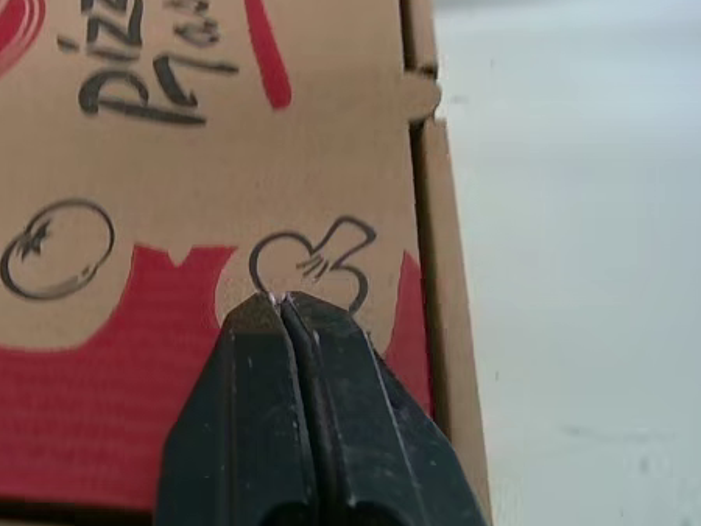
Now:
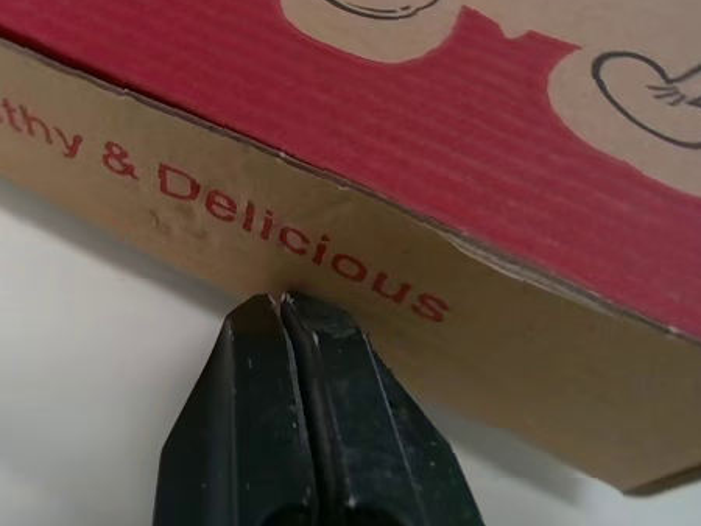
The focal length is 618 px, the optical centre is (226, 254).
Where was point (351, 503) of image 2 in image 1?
on the gripper
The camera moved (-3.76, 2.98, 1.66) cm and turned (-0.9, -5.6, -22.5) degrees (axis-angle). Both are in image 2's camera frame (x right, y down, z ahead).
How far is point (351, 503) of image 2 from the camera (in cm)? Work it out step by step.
In image 1: it moves with the camera, so can't triangulate
Depth ≈ 5.6 cm
